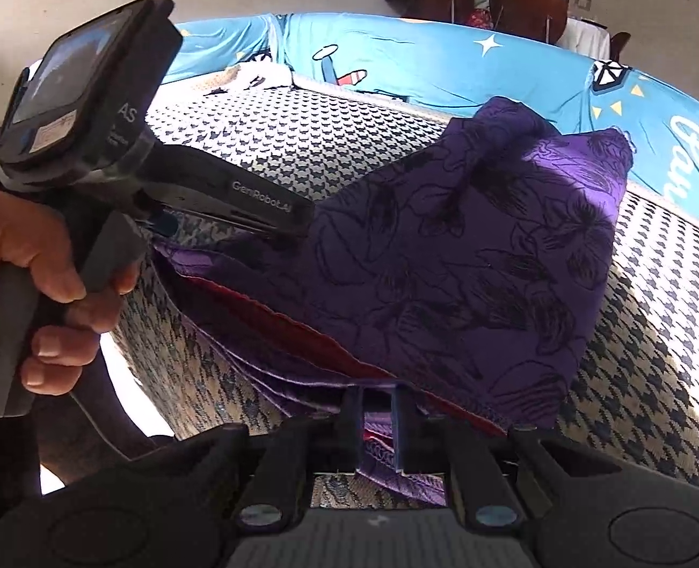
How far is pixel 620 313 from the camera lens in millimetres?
254

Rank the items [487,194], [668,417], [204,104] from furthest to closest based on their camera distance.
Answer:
[204,104]
[487,194]
[668,417]

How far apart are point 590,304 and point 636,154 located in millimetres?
381

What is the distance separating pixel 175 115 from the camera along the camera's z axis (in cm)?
58.0

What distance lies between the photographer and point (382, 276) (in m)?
0.257

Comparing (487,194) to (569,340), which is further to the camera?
(487,194)

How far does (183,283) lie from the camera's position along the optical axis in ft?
0.739

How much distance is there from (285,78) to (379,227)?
630 millimetres

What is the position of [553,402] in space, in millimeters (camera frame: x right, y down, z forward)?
(100, 58, 174)

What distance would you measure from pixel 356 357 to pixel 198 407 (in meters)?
0.133

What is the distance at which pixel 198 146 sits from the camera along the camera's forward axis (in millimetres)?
475

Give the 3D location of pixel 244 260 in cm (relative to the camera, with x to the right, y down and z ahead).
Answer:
(-7.0, -1.6, 25.8)

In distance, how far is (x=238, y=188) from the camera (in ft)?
0.576

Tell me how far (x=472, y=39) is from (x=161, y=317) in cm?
62.4

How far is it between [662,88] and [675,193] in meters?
0.163

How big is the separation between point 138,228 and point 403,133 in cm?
42.9

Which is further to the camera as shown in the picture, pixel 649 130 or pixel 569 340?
pixel 649 130

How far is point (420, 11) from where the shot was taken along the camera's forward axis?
59.95 inches

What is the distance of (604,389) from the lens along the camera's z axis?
19.6cm

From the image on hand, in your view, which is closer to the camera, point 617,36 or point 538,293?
point 538,293

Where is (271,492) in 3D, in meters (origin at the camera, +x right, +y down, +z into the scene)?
(-0.014, 0.036, 0.062)

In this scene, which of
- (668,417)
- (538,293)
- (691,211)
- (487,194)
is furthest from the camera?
(691,211)

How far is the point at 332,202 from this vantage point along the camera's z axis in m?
0.278
